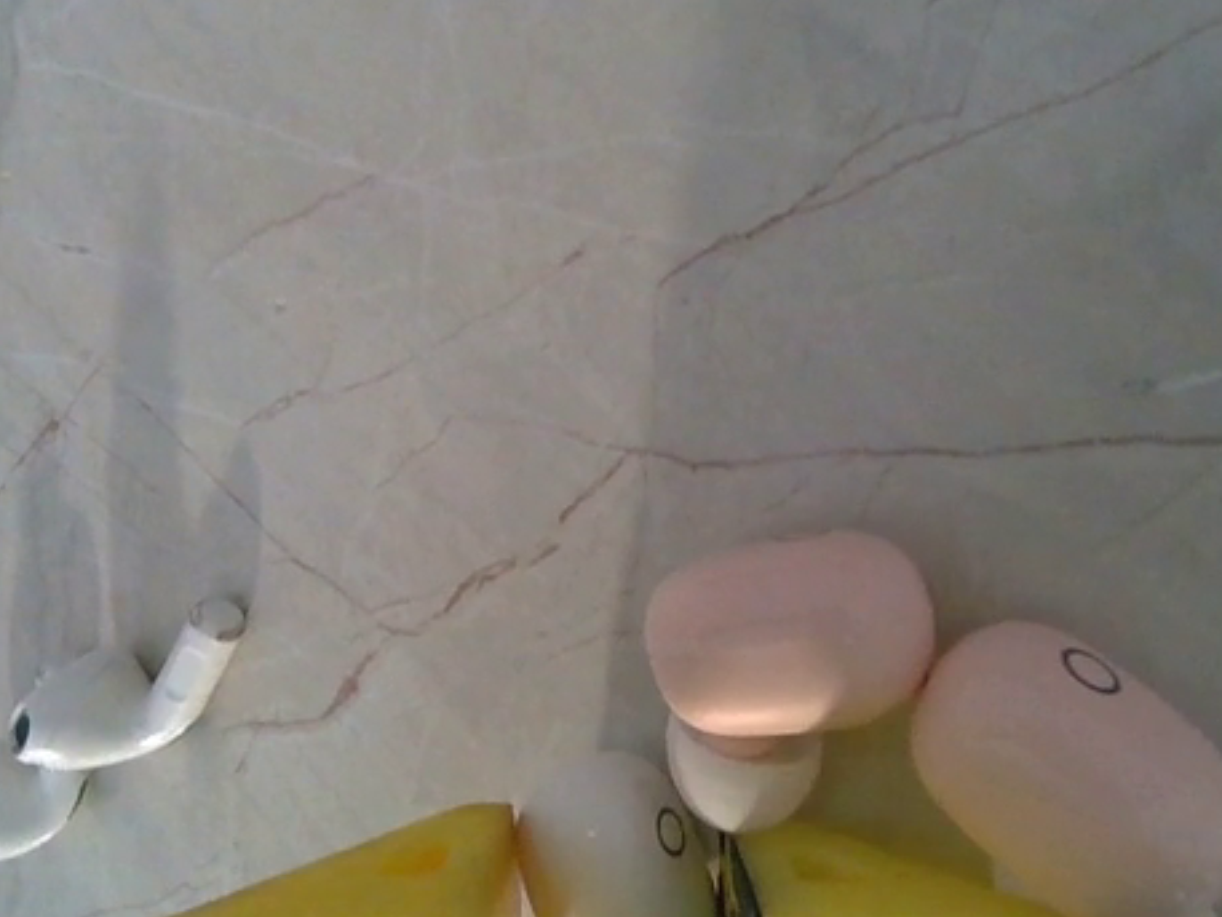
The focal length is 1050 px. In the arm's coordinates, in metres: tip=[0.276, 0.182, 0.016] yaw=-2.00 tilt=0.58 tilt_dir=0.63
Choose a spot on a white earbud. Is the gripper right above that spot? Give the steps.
White earbud: at (619, 878)
Spot straight below the gripper: (622, 862)
Offset right in the image ≈ 0.004 m
Offset up in the image ≈ 0.003 m
Image right, in the arm's axes = (cos(yaw), sin(yaw)) = (cos(-2.00), sin(-2.00)) = (-0.416, -0.909)
Image up, in the arm's axes = (-sin(yaw), cos(yaw)) = (0.909, -0.416)
Move = offset right * image right + offset up * image up = 0.004 * (-0.416, -0.909) + 0.003 * (0.909, -0.416) = (0.001, -0.005) m
Goal = tip + move = (0.276, 0.182) + (0.001, -0.005) = (0.277, 0.177) m
Length of the move = sqrt(0.001^2 + (-0.005)^2) = 0.005 m
Lined up (within 0.02 m)? 0.005 < 0.02, so yes
